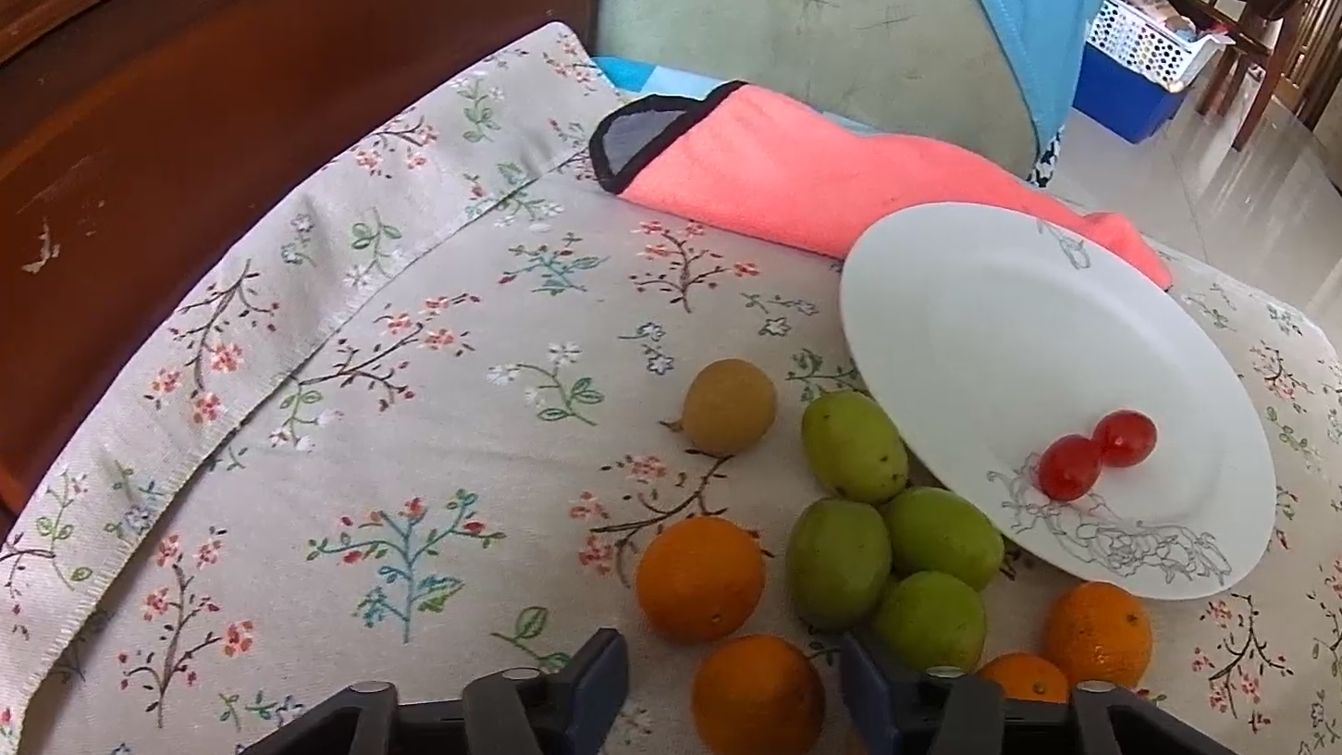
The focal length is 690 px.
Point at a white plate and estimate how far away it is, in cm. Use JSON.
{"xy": [994, 332], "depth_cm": 26.1}
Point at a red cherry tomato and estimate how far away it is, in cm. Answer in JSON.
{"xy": [1122, 437], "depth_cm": 22.0}
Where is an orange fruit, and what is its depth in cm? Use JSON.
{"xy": [757, 700], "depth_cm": 14.4}
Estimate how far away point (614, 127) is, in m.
0.326
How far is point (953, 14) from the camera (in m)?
0.330
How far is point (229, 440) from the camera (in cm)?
18.6
